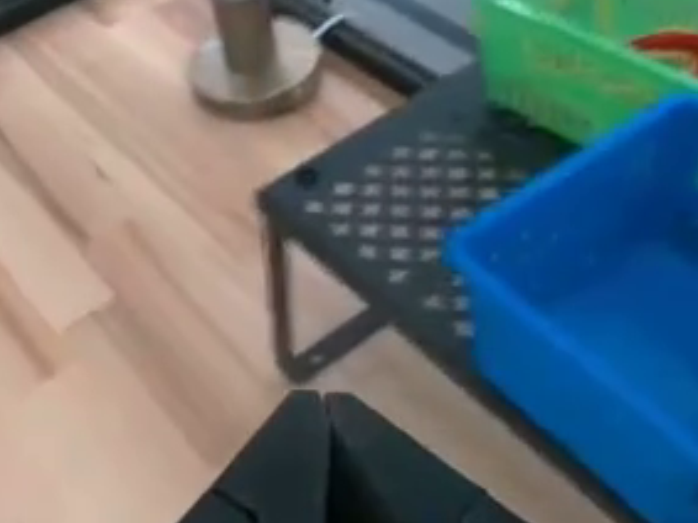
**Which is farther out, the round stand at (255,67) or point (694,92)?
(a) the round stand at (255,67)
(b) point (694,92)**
a

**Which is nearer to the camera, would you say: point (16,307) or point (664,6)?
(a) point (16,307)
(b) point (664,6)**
b

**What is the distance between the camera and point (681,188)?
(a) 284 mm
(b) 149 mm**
a

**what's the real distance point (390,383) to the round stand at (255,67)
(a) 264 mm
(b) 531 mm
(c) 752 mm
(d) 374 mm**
a

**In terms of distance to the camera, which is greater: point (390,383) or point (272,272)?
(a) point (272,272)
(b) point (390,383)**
b

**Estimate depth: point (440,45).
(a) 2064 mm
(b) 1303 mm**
a

